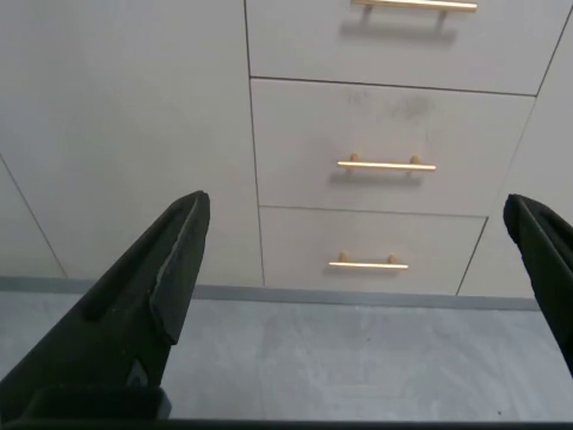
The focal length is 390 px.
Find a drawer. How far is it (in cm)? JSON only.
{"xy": [430, 240], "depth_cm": 75.9}
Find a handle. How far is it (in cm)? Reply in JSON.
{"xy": [393, 264], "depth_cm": 79.9}
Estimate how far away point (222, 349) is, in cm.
76.0
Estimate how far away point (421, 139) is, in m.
0.616
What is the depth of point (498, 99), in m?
0.575
